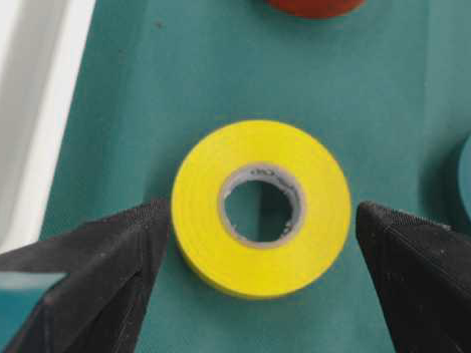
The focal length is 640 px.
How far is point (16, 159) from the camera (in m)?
0.271
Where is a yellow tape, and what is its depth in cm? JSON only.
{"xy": [270, 151], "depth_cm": 26.7}
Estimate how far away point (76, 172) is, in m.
0.272
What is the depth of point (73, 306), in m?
0.109
